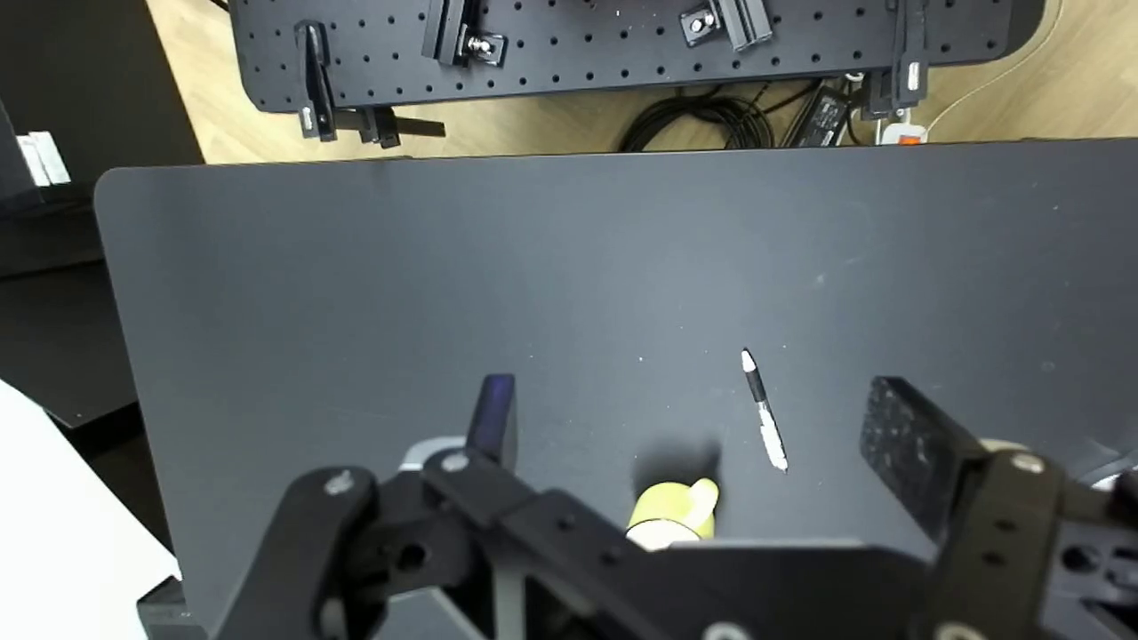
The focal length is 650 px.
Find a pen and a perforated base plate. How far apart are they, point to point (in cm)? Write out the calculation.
Pen: at (772, 441), depth ≈ 66.9 cm
Perforated base plate: at (606, 43), depth ≈ 58.4 cm
Difference in the image plane ≈ 41.1 cm
Depth difference = 66.9 − 58.4 = 8.5 cm
Straight-line distance = √(difference in the image plane² + depth difference²) = √(41.1² + 8.5²) = 42.0 cm
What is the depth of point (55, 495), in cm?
109.0
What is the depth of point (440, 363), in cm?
74.5
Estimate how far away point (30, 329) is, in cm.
120.4
